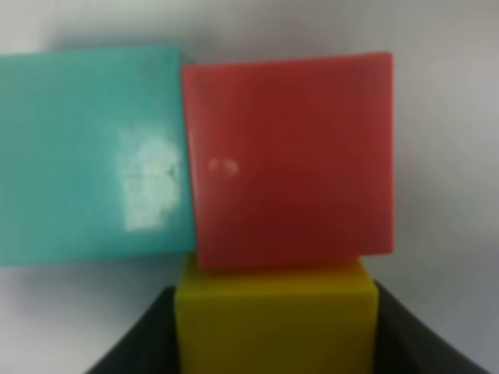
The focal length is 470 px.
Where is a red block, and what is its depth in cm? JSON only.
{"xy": [288, 156], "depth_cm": 9.1}
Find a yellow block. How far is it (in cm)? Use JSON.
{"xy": [273, 315], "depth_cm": 9.8}
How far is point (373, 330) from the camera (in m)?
0.099
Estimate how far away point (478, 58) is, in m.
0.125
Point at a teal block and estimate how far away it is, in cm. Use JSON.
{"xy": [94, 152], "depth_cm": 9.5}
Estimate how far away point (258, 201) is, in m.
0.094
